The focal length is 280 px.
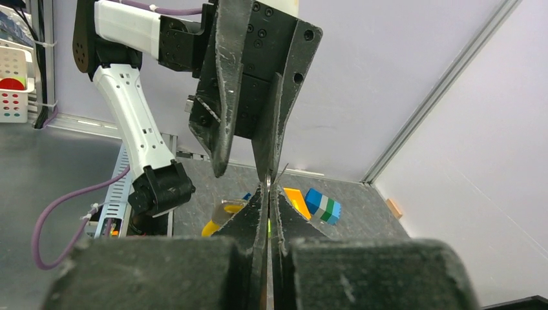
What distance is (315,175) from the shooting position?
945 millimetres

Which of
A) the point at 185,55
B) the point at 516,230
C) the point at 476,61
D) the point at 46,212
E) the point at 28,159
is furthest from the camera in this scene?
the point at 476,61

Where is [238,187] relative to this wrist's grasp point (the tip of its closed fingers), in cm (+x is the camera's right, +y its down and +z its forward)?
(-8.5, 6.5, 57.0)

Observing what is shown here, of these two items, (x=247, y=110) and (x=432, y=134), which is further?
(x=432, y=134)

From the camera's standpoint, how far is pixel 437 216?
81.7 centimetres

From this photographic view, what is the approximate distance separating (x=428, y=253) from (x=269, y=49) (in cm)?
19.4

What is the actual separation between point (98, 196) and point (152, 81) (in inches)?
11.59

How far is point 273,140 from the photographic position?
16.8 centimetres

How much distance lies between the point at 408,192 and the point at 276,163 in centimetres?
89.0

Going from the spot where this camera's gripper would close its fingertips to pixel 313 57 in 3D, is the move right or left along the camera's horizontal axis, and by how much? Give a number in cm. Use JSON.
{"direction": "right", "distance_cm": 3.1}

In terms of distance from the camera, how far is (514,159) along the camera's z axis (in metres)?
0.672

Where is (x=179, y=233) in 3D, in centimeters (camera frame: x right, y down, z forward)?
(-18.3, 15.3, 54.8)

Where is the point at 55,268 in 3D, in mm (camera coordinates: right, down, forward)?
(-325, 168, 413)

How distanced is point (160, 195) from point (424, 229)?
779 millimetres

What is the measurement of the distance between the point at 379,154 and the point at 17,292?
98.6cm

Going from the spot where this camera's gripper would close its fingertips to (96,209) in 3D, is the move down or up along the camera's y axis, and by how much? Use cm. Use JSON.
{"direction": "down", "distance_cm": 8.2}

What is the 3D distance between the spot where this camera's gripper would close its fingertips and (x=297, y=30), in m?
0.116

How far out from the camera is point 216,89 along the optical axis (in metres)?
0.205

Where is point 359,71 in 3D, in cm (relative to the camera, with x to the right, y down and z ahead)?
(24.3, -23.6, 77.8)

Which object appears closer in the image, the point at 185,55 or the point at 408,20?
the point at 185,55

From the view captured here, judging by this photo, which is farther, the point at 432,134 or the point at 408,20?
the point at 432,134

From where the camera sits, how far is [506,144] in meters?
0.692

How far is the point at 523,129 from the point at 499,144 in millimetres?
59

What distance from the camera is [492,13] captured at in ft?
2.463

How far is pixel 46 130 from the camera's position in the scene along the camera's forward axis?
0.611m

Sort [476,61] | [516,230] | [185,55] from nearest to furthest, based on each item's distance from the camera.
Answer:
[185,55] < [516,230] < [476,61]

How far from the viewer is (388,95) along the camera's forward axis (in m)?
0.852
